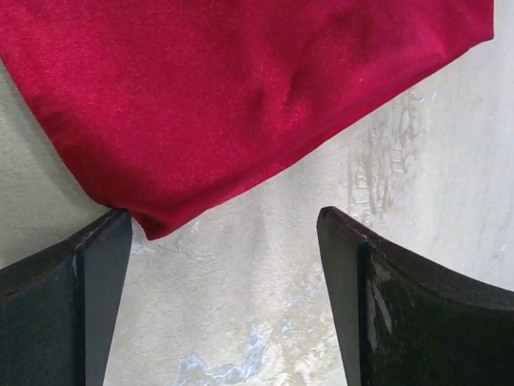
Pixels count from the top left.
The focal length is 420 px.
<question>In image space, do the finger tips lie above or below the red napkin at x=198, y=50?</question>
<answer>Below.</answer>
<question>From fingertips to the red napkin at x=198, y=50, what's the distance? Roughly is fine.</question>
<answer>2 in.</answer>
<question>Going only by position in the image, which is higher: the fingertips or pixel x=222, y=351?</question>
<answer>The fingertips.</answer>
